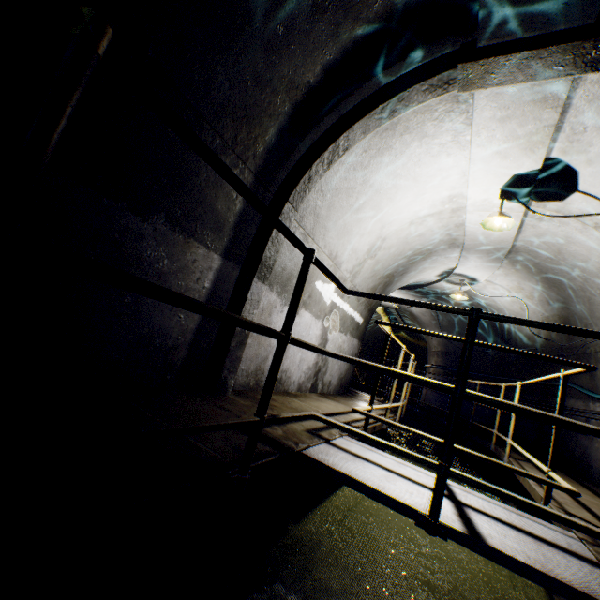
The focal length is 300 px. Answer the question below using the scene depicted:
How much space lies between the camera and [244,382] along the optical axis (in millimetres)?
3764

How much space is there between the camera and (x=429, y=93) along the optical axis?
3.06 m

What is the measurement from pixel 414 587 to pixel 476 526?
143cm

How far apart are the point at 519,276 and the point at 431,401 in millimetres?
6259

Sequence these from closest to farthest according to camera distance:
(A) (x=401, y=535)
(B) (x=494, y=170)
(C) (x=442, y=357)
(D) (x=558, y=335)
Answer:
(A) (x=401, y=535) → (B) (x=494, y=170) → (D) (x=558, y=335) → (C) (x=442, y=357)

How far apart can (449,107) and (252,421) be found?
395 centimetres

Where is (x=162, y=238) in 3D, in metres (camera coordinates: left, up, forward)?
(1.12, 0.50, 2.45)

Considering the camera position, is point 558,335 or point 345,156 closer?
point 345,156

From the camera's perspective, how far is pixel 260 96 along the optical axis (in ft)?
8.84

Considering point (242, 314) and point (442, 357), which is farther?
point (442, 357)

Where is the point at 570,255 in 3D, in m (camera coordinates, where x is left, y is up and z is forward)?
(-4.61, 0.76, 5.11)

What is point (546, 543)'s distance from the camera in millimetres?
1854

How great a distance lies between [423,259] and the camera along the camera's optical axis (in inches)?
280

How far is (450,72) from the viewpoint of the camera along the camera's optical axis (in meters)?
2.87

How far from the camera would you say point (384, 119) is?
10.7 feet

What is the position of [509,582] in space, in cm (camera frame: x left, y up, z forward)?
(-220, -296, 315)

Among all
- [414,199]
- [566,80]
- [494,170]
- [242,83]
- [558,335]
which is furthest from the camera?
[558,335]

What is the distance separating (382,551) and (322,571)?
88 cm

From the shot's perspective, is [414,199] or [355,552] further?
[414,199]

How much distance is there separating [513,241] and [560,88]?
3.48 meters

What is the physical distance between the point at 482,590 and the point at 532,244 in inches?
210

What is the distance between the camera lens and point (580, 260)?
16.4ft

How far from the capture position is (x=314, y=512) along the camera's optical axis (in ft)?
9.87
